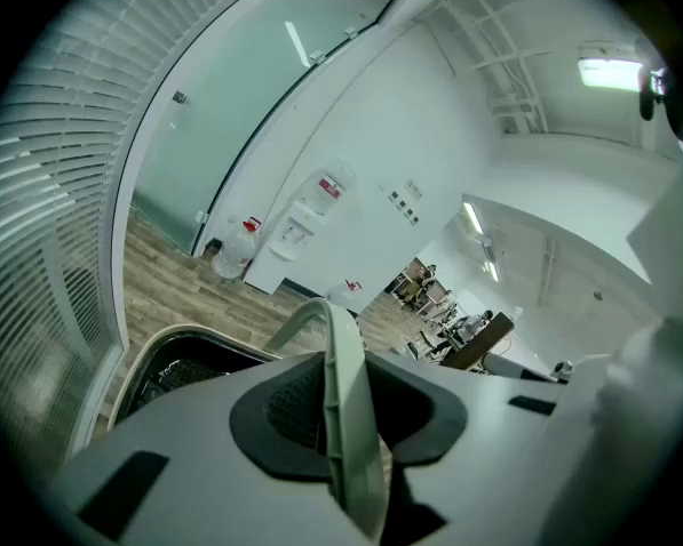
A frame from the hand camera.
how far away is the surface at 294,240 from the surface at 302,288
Report lengths in feet. A rough figure will do. Answer: 2 ft
Hey, which is nearer the camera, the surface at 294,139 or the surface at 302,288? Answer: The surface at 294,139
Checking: how far is the surface at 365,168 from my camera right now? Report lengths in feet. A rough figure will do. Answer: 4 ft
In the actual world, the surface at 338,251 is how far from the surface at 294,134? Report lengths in feet. A rough figure will do. Answer: 4 ft
